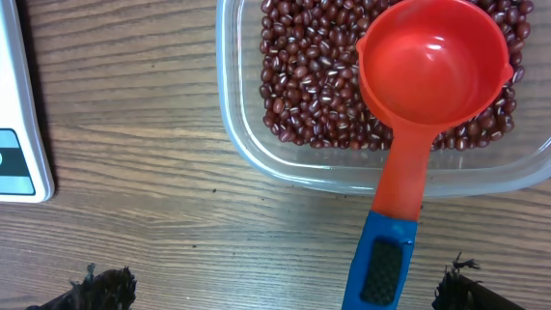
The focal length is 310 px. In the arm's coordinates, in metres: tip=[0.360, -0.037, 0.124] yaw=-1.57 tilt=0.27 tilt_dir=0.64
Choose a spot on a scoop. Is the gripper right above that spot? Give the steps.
Scoop: pixel (435, 68)
Going straight down, the gripper lands at: (319, 183)
Error right in the image ≈ 0.059 m
Error up in the image ≈ 0.073 m
Image right, in the arm's axes = (cos(yaw), sin(yaw)) = (cos(-1.57), sin(-1.57)) = (0.001, -1.000)
Image up, in the arm's axes = (-sin(yaw), cos(yaw)) = (1.000, 0.001)
Move = error right × image right + error up × image up = 0.059 × (0.001, -1.000) + 0.073 × (1.000, 0.001) = (0.073, -0.059) m
Target = tip + move = (0.360, -0.037) + (0.073, -0.059) = (0.433, -0.096) m
Distance to move = √(0.073² + (-0.059)²) = 0.094 m
Lined up (within 0.02 m)? 0.094 ≥ 0.02, so no
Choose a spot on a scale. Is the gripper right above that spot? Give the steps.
Scale: pixel (16, 179)
Going straight down, the gripper lands at: (319, 183)
Error right in the image ≈ -0.243 m
Error up in the image ≈ -0.005 m
Image right, in the arm's axes = (cos(yaw), sin(yaw)) = (cos(-1.57), sin(-1.57)) = (0.001, -1.000)
Image up, in the arm's axes = (-sin(yaw), cos(yaw)) = (1.000, 0.001)
Move = error right × image right + error up × image up = -0.243 × (0.001, -1.000) + (-0.005) × (1.000, 0.001) = (-0.005, 0.243) m
Target = tip + move = (0.360, -0.037) + (-0.005, 0.243) = (0.355, 0.206) m
Distance to move = √((-0.005)² + 0.243²) = 0.243 m
Lined up (within 0.02 m)? 0.243 ≥ 0.02, so no
